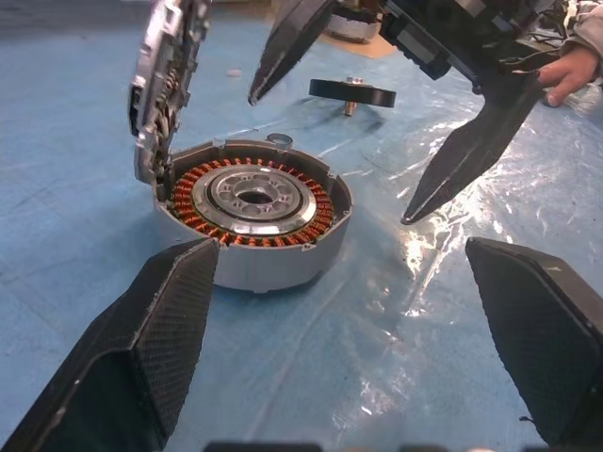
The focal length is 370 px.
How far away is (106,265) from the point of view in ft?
0.516

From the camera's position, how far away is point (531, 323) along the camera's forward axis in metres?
0.075

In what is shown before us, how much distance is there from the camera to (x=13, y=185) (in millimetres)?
188

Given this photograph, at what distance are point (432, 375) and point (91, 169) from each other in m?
0.204

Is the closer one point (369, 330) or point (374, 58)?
point (369, 330)

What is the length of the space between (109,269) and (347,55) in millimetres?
473

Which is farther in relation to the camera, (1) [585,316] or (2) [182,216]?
(2) [182,216]

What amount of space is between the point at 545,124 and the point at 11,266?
20.49 inches

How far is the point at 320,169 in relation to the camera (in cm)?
19.4

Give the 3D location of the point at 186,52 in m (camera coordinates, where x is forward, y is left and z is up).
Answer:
(0.122, 0.039, 0.058)

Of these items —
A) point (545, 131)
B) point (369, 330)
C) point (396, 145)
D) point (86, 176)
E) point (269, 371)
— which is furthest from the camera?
point (545, 131)

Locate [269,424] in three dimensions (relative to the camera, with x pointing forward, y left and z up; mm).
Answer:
(117, 11, -62)

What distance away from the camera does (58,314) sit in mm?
135

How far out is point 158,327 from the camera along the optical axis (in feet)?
0.216

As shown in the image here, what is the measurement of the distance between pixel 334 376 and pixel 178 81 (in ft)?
0.383

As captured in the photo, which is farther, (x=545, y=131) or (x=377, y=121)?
(x=545, y=131)

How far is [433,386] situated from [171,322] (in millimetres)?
108

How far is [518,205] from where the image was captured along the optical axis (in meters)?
0.270

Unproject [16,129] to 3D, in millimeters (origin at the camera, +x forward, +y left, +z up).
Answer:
(230, 182, 62)

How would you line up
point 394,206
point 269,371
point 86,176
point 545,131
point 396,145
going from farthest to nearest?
point 545,131 > point 396,145 > point 394,206 > point 86,176 > point 269,371

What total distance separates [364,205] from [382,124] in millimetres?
144

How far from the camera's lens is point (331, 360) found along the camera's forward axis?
13.9 cm

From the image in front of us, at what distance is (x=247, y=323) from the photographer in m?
0.146
